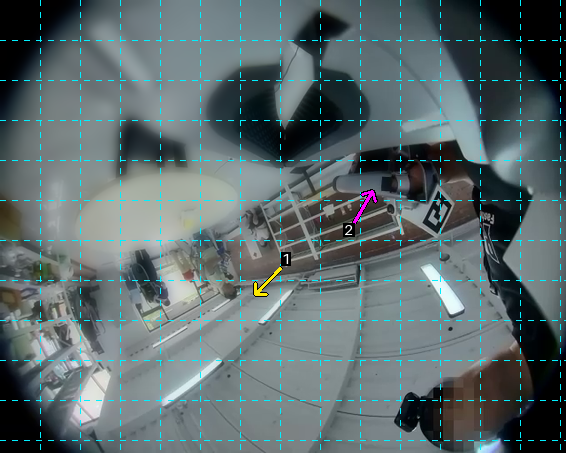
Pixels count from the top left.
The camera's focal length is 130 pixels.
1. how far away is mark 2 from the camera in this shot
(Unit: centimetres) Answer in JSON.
{"result_cm": 16}
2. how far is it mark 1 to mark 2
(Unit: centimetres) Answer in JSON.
{"result_cm": 551}
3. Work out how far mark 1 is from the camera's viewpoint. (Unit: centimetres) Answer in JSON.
{"result_cm": 490}
